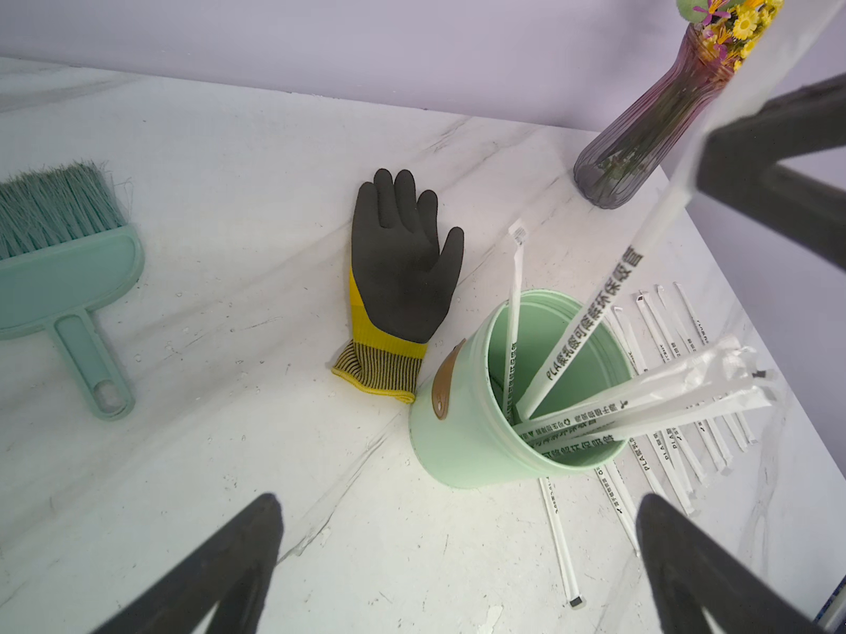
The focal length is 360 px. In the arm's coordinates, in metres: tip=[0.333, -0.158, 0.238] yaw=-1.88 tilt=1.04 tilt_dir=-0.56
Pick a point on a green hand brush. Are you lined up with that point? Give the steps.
Green hand brush: pixel (54, 254)
Going straight down, the gripper lands at: (353, 525)
Gap right in the picture ≈ -0.237 m
Gap up in the picture ≈ 0.160 m
Picture right, in the arm's axes = (cos(yaw), sin(yaw)) = (cos(-1.88), sin(-1.88)) = (-0.304, -0.953)
Picture up, in the arm's axes = (-sin(yaw), cos(yaw)) = (0.953, -0.304)
Move = gap right × picture right + gap up × picture up = -0.237 × (-0.304, -0.953) + 0.160 × (0.953, -0.304) = (0.225, 0.177) m
Target = tip + move = (0.333, -0.158) + (0.225, 0.177) = (0.558, 0.019) m
Length of the move = √(0.225² + 0.177²) = 0.286 m
Lined up (within 0.02 m)? 0.286 ≥ 0.02, so no
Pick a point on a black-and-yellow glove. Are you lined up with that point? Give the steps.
Black-and-yellow glove: pixel (403, 282)
Going straight down, the gripper lands at: (353, 525)
Gap right in the picture ≈ 0.016 m
Gap up in the picture ≈ 0.196 m
Picture right, in the arm's axes = (cos(yaw), sin(yaw)) = (cos(-1.88), sin(-1.88)) = (-0.304, -0.953)
Picture up, in the arm's axes = (-sin(yaw), cos(yaw)) = (0.953, -0.304)
Move = gap right × picture right + gap up × picture up = 0.016 × (-0.304, -0.953) + 0.196 × (0.953, -0.304) = (0.182, -0.075) m
Target = tip + move = (0.333, -0.158) + (0.182, -0.075) = (0.515, -0.233) m
Length of the move = √(0.182² + (-0.075)²) = 0.197 m
Lined up (within 0.02 m)? 0.197 ≥ 0.02, so no
